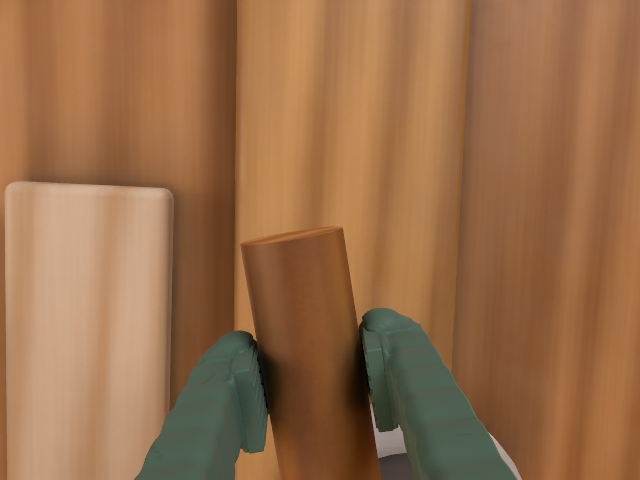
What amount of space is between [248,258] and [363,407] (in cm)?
7.8

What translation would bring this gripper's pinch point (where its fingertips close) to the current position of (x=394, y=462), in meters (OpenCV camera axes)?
(0.053, 0.094, 0.124)

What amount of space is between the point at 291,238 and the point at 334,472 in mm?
95

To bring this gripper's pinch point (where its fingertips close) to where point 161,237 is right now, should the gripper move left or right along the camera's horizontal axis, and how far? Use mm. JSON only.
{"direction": "left", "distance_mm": 107}

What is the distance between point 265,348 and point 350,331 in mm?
35

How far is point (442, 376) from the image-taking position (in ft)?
0.527

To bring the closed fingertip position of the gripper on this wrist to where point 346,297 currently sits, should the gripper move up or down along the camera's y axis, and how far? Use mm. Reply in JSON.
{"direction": "up", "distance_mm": 33}

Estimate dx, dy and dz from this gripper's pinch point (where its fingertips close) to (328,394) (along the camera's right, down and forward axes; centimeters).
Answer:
(0.6, 0.5, -2.2)

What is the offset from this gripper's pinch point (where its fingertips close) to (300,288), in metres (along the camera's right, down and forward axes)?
(-0.005, -0.038, -0.027)

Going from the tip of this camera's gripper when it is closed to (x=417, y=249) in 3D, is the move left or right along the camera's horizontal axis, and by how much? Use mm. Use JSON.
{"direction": "right", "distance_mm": 71}

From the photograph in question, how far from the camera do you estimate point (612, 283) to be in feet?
1.365

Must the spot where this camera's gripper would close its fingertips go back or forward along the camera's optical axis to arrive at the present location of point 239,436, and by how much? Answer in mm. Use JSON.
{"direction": "back", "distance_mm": 38}

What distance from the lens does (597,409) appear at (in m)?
0.426

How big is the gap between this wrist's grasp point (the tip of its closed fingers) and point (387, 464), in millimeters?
163

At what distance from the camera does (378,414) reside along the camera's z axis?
19.3 cm

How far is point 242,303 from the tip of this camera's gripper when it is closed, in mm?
144

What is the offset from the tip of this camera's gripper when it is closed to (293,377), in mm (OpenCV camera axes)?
(-8, -2, -22)

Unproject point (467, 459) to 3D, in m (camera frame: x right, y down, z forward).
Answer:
(0.033, 0.049, 0.115)

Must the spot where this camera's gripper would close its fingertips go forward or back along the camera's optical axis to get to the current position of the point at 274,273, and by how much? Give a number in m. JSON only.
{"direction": "back", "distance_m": 0.026}

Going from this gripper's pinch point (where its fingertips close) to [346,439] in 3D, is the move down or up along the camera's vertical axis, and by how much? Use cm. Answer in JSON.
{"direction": "down", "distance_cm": 2.3}
